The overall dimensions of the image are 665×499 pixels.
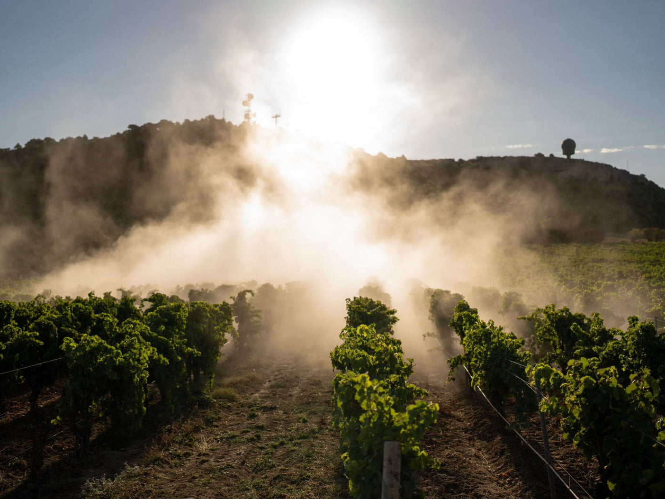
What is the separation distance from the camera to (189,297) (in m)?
33.0

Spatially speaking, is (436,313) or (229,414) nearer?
(229,414)

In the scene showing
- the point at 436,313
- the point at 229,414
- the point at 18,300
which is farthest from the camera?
the point at 18,300

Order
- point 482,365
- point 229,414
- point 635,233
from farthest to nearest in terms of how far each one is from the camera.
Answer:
point 635,233
point 229,414
point 482,365

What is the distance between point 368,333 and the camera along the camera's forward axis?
16.2 meters

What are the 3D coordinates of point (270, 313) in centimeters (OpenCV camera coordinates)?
(-524, 539, 3543)

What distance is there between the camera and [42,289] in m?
50.9

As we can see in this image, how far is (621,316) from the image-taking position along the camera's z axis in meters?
25.8

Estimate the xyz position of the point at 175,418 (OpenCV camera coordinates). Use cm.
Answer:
(-638, 689, 1698)

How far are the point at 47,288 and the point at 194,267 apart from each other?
748 inches

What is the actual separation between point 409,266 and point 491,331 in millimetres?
45096

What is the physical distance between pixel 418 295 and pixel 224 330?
21.4 metres

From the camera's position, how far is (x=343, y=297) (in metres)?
47.3

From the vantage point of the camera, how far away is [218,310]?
70.5 feet

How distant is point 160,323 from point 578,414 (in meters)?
15.8

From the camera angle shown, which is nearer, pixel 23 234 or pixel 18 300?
pixel 18 300

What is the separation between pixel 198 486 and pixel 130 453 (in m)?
3.47

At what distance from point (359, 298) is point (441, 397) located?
20.8 ft

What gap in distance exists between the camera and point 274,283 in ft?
186

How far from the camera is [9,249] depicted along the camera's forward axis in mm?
73573

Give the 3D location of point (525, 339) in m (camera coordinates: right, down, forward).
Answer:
(10.77, 5.02, 23.71)

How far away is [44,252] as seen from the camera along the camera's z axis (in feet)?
245
